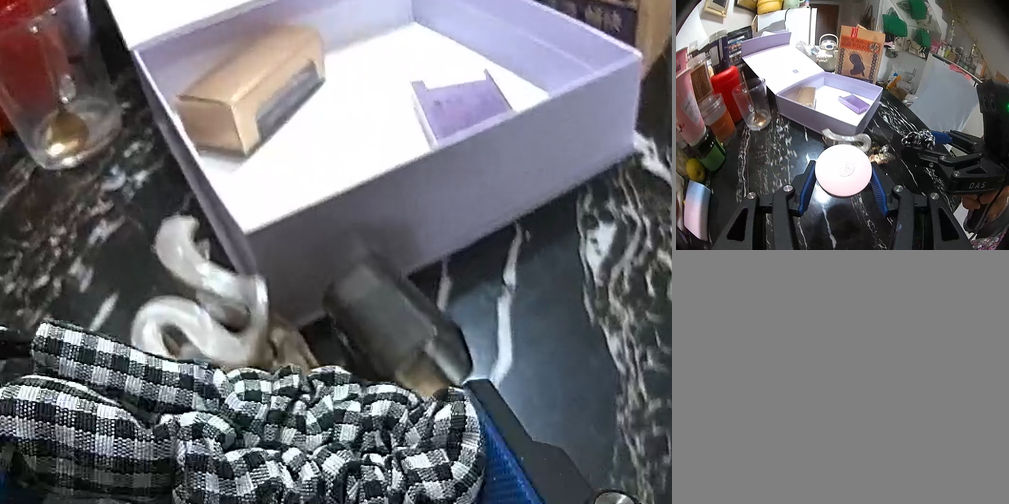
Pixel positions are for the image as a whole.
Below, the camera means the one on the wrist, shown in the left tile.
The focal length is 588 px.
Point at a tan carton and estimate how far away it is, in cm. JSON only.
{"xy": [254, 88], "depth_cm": 33.4}
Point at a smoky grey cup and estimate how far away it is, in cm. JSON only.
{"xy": [393, 312], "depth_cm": 18.5}
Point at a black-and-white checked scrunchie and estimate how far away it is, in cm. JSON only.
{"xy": [245, 455], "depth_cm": 9.4}
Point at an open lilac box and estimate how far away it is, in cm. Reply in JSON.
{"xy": [464, 184], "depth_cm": 23.6}
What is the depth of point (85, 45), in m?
0.36
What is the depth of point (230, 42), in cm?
39.4
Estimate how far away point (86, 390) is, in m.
0.09
